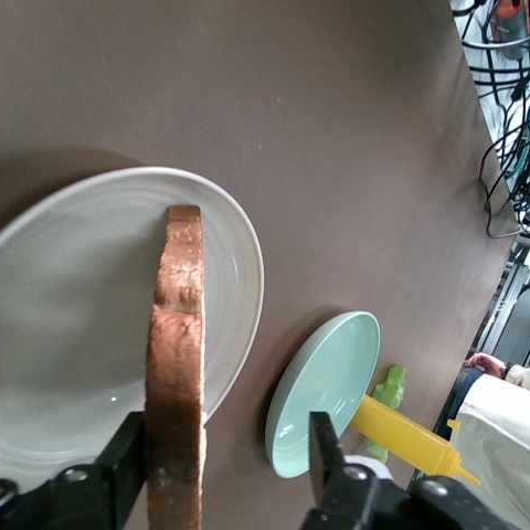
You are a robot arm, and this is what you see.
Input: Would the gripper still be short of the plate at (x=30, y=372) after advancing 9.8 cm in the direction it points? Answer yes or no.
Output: No.
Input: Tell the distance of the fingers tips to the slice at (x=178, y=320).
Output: Approximately 2.0 in.
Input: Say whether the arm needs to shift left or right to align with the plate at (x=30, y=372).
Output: Left.
